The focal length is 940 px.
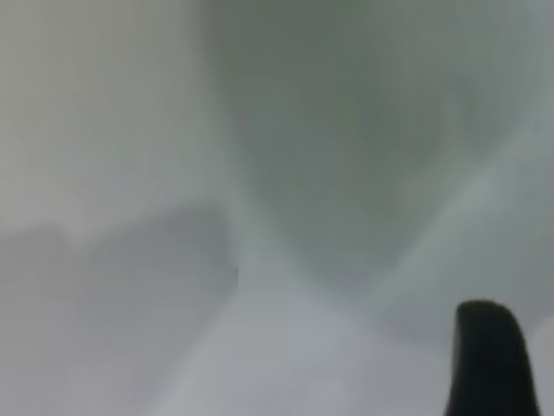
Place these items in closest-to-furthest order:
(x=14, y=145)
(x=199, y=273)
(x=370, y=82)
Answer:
(x=14, y=145)
(x=199, y=273)
(x=370, y=82)

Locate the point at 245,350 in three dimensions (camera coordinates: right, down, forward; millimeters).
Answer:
(-7, 31, 209)

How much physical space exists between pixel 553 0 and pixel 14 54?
174 millimetres

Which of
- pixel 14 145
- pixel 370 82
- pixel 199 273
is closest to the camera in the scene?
pixel 14 145

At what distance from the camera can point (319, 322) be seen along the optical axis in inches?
8.81

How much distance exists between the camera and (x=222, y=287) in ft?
0.67

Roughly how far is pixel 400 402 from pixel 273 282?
0.06 meters

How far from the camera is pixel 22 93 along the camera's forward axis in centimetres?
16.9

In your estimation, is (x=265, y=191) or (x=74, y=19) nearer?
(x=74, y=19)

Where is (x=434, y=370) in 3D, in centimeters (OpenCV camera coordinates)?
(4.3, 4.4, 25.5)

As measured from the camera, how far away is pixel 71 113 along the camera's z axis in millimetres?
175

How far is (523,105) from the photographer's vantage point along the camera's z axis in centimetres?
27.3

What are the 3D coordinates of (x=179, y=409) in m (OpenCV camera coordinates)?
(-0.020, 0.041, 0.199)

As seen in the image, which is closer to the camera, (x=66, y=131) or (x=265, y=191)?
(x=66, y=131)

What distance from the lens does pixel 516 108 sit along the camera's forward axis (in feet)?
0.89

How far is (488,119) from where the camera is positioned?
0.857 feet

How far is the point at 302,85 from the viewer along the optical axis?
21.3 centimetres

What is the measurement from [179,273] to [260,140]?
1.34 inches

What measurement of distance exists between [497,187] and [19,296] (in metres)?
0.15

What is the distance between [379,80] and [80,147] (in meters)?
0.08

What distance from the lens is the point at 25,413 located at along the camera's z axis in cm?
17.6

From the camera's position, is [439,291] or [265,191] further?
[439,291]

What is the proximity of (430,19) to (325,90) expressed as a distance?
0.04 metres
